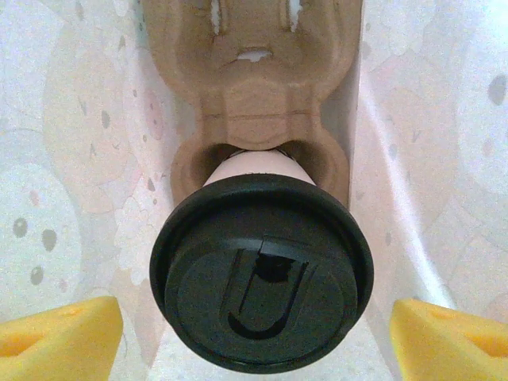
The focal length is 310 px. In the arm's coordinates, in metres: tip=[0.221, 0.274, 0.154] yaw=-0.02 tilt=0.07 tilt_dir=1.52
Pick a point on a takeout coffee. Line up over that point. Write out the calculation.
Takeout coffee: pixel (262, 274)
Going straight down, the gripper lands at: (255, 283)
Offset right in the image: about 0.003 m
Offset up in the image: about 0.004 m
Image right, in the arm's axes = (cos(yaw), sin(yaw)) = (cos(-0.02), sin(-0.02)) = (1.000, -0.020)
Image up, in the arm's axes = (-sin(yaw), cos(yaw)) = (0.020, 1.000)
Move = offset right * image right + offset up * image up = 0.003 * (1.000, -0.020) + 0.004 * (0.020, 1.000) = (0.003, 0.004) m
Target = tip + move = (0.221, 0.274) + (0.003, 0.004) = (0.224, 0.278) m
Length of the move = sqrt(0.003^2 + 0.004^2) = 0.005 m
Lined up already (within 0.02 m)? 0.005 < 0.02, so yes
